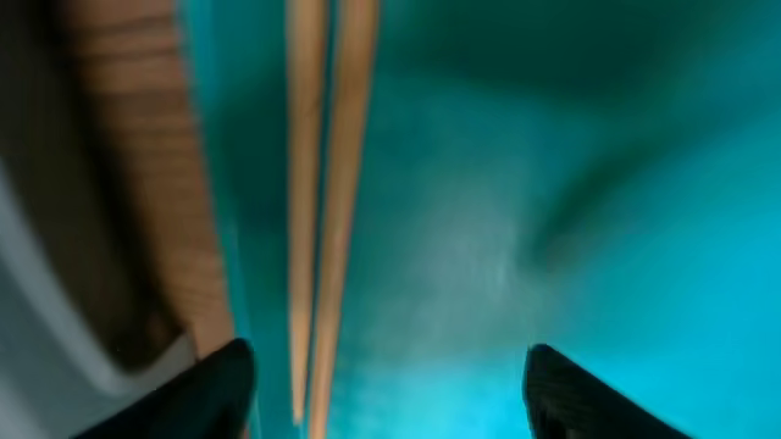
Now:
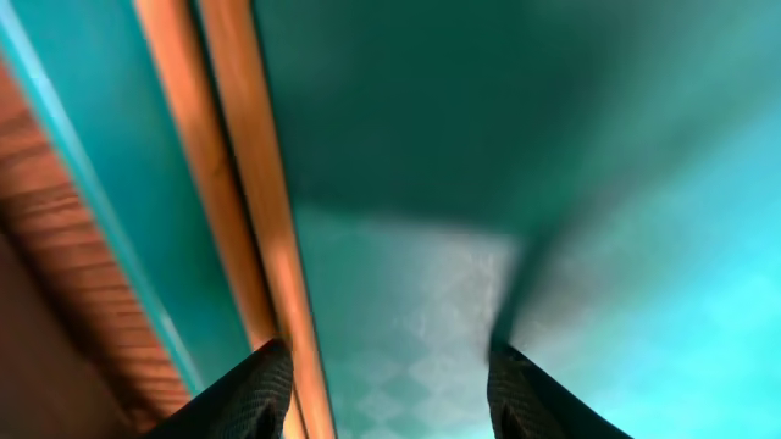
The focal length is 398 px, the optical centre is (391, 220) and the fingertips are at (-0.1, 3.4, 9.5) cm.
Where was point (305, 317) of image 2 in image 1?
[345, 247]
